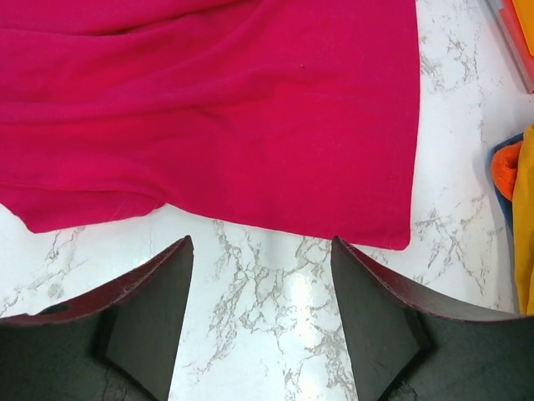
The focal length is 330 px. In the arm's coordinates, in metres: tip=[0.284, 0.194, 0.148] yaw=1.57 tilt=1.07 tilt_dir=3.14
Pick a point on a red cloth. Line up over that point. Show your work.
Red cloth: pixel (265, 113)
Going straight down, the gripper lands at: (260, 257)
Error right in the picture ≈ 0.005 m
Error up in the picture ≈ 0.130 m
Picture right, in the arm's axes = (cos(yaw), sin(yaw)) = (cos(1.57), sin(1.57)) = (0.001, 1.000)
Picture up, in the arm's axes = (-sin(yaw), cos(yaw)) = (-1.000, 0.001)
Move = error right * picture right + error up * picture up = 0.005 * (0.001, 1.000) + 0.130 * (-1.000, 0.001) = (-0.130, 0.005) m
New position = tip + move = (0.284, 0.194) + (-0.130, 0.005) = (0.154, 0.199) m
Length of the move = sqrt((-0.130)^2 + 0.005^2) = 0.130 m
Already lined up (within 0.02 m)? 0.130 >= 0.02, so no
